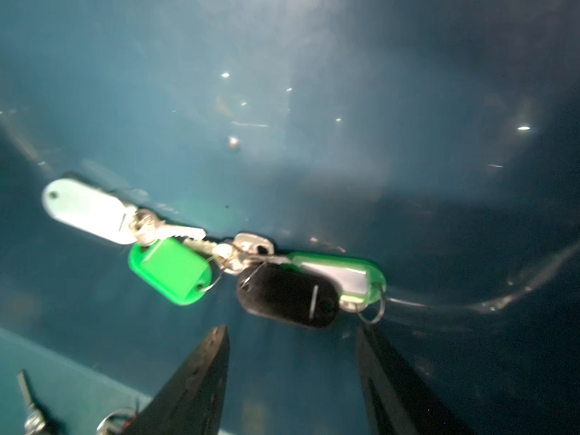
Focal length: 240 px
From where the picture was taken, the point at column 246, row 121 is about 97 mm away.
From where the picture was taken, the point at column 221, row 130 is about 102 mm away.
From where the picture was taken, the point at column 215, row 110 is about 96 mm away.
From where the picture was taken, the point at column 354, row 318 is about 123 mm away.
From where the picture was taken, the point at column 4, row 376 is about 165 mm away.
